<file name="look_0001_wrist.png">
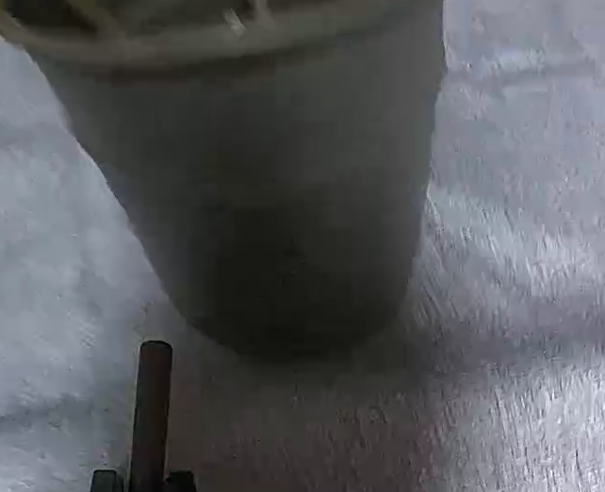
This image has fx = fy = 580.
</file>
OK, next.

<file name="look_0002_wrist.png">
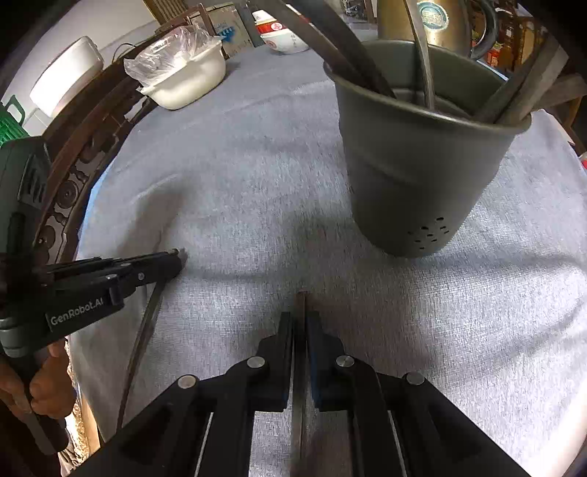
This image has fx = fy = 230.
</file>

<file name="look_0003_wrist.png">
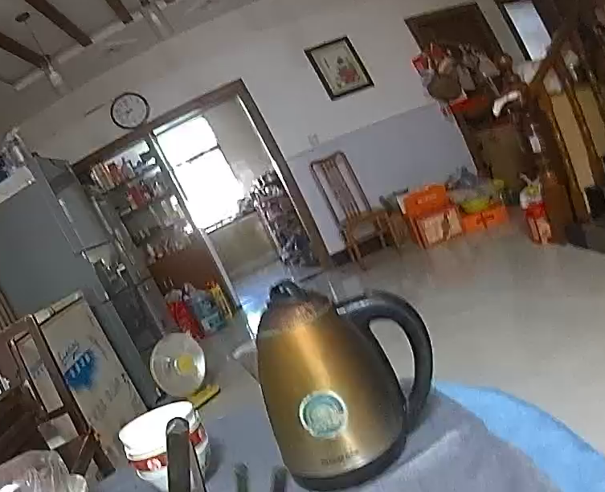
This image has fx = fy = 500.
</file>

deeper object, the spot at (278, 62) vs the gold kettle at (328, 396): the spot at (278, 62)
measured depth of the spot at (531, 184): 312.7 cm
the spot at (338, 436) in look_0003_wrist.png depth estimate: 50.8 cm
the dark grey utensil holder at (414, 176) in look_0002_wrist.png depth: 6.4 cm
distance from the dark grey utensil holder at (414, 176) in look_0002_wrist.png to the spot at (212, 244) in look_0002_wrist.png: 14.7 cm
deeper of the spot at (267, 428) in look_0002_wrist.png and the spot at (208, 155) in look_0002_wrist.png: the spot at (208, 155) in look_0002_wrist.png
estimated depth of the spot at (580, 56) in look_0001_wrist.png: 21.3 cm
